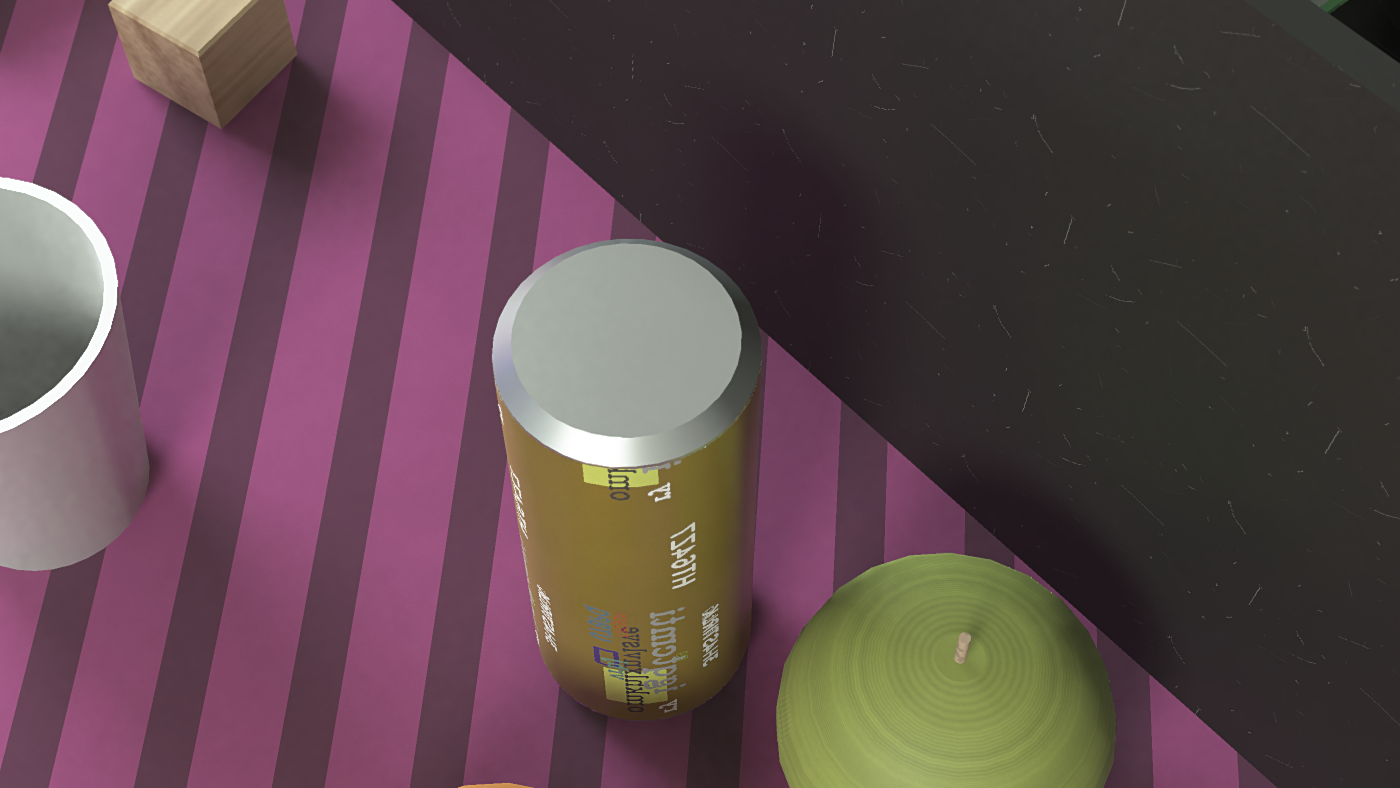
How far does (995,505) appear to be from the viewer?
0.533 metres

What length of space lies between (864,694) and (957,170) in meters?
0.112

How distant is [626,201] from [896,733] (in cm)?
20.2

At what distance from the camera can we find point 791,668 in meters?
0.474

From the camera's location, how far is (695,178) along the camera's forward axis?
1.808ft

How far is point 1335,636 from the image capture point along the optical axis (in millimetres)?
448

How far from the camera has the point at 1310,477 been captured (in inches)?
16.47

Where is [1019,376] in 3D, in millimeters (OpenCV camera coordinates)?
(72, -4, 483)

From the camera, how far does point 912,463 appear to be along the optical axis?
556mm

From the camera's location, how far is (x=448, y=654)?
529mm

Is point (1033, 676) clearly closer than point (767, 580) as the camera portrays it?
Yes

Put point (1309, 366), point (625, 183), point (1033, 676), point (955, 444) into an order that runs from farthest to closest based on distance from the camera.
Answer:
point (625, 183)
point (955, 444)
point (1033, 676)
point (1309, 366)

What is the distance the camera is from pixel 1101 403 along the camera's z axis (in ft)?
1.518

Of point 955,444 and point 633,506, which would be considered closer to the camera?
point 633,506

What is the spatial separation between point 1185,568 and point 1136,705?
0.183 feet

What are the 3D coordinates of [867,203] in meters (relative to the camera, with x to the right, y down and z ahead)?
(0.038, -0.043, 0.488)

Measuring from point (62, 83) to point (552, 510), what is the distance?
0.886 feet
